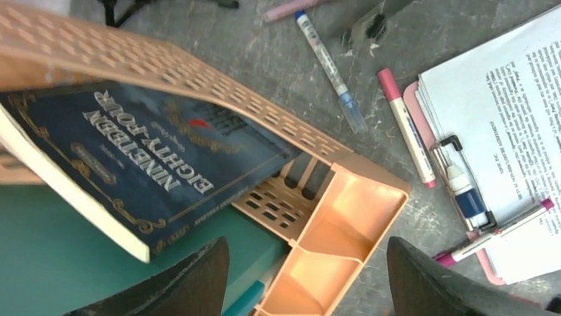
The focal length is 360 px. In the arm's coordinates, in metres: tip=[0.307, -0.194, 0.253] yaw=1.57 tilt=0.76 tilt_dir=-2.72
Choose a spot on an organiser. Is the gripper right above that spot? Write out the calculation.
Organiser: pixel (24, 47)
Spot straight below the gripper: (384, 180)
Error right in the image ≈ -0.177 m
Error up in the image ≈ 0.093 m
Image right, in the arm's axes = (cos(yaw), sin(yaw)) = (cos(1.57), sin(1.57)) = (0.001, 1.000)
Image up, in the arm's axes = (-sin(yaw), cos(yaw)) = (-1.000, 0.001)
Move = error right × image right + error up × image up = -0.177 × (0.001, 1.000) + 0.093 × (-1.000, 0.001) = (-0.093, -0.177) m
Target = tip + move = (0.307, -0.194) + (-0.093, -0.177) = (0.214, -0.371) m
Length of the move = √((-0.093)² + (-0.177)²) = 0.200 m
Lined up (within 0.02 m)? 0.200 ≥ 0.02, so no
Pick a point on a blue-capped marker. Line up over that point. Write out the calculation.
Blue-capped marker: pixel (354, 116)
Spot straight below the gripper: (384, 180)
Error right in the image ≈ -0.040 m
Error up in the image ≈ 0.057 m
Image right, in the arm's axes = (cos(yaw), sin(yaw)) = (cos(1.57), sin(1.57)) = (0.001, 1.000)
Image up, in the arm's axes = (-sin(yaw), cos(yaw)) = (-1.000, 0.001)
Move = error right × image right + error up × image up = -0.040 × (0.001, 1.000) + 0.057 × (-1.000, 0.001) = (-0.057, -0.040) m
Target = tip + move = (0.307, -0.194) + (-0.057, -0.040) = (0.250, -0.234) m
Length of the move = √((-0.057)² + (-0.040)²) = 0.070 m
Lined up before the move (within 0.02 m)? 0.070 ≥ 0.02, so no
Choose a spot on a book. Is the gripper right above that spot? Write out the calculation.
Book: pixel (547, 104)
Spot straight below the gripper: (384, 180)
Error right in the image ≈ 0.130 m
Error up in the image ≈ 0.066 m
Image right, in the arm's axes = (cos(yaw), sin(yaw)) = (cos(1.57), sin(1.57)) = (0.001, 1.000)
Image up, in the arm's axes = (-sin(yaw), cos(yaw)) = (-1.000, 0.001)
Move = error right × image right + error up × image up = 0.130 × (0.001, 1.000) + 0.066 × (-1.000, 0.001) = (-0.066, 0.130) m
Target = tip + move = (0.307, -0.194) + (-0.066, 0.130) = (0.241, -0.064) m
Length of the move = √((-0.066)² + 0.130²) = 0.146 m
Lined up (within 0.02 m)? 0.146 ≥ 0.02, so no
